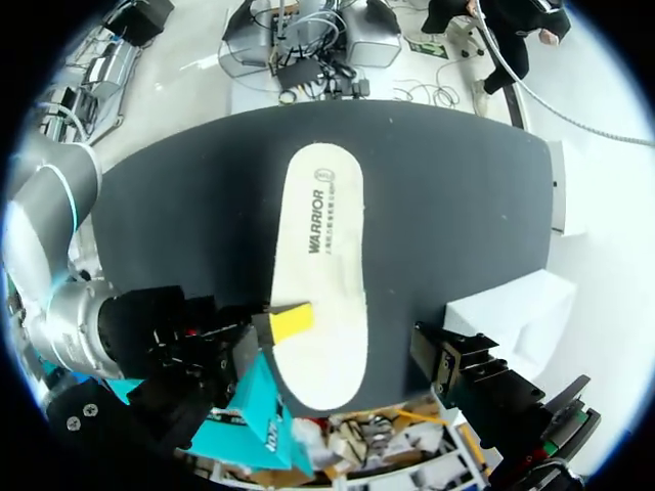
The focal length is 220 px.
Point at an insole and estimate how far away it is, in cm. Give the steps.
Location: (318, 256)
Opposite edges: (273, 278), (362, 275)
Size in the image = √((362 - 273)² + (278 - 275)²) = 89 px
Actual size ≈ 7.1 cm
Distance = focal length · actual size / size in the image = 220 · 7.1 / 89 = 17.6 cm
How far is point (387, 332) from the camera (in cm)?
38.5
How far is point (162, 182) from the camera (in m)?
0.271
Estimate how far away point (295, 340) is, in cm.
16.5
